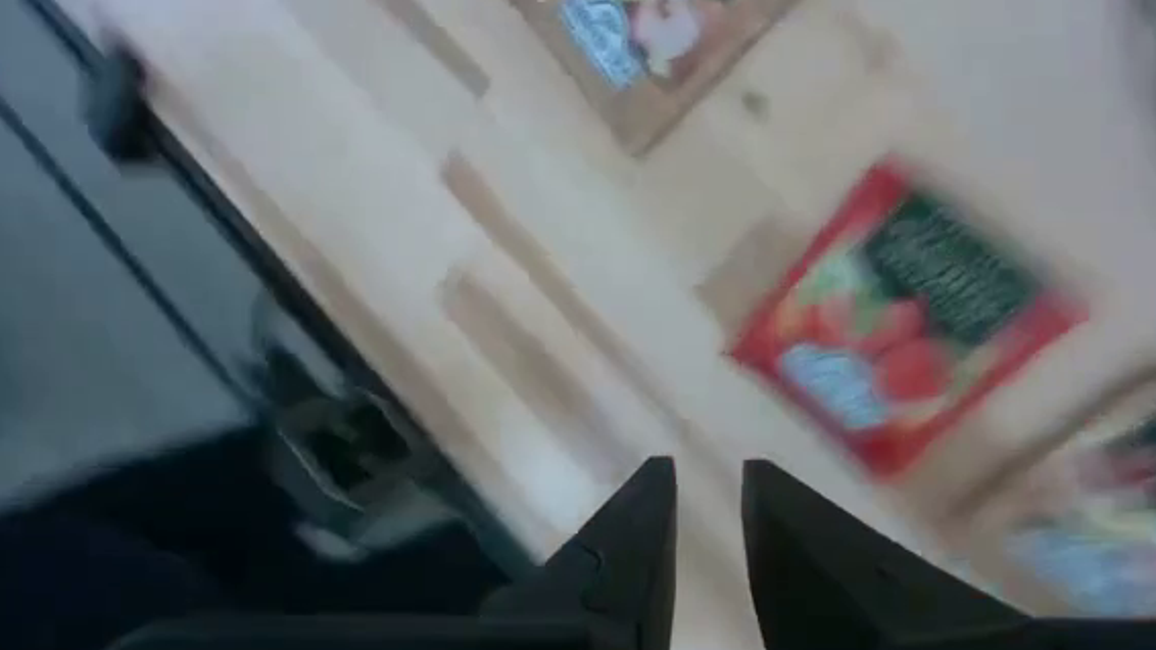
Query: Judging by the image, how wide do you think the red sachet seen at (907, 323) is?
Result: 6.4 centimetres
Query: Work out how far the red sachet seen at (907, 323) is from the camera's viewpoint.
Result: 18.6 centimetres
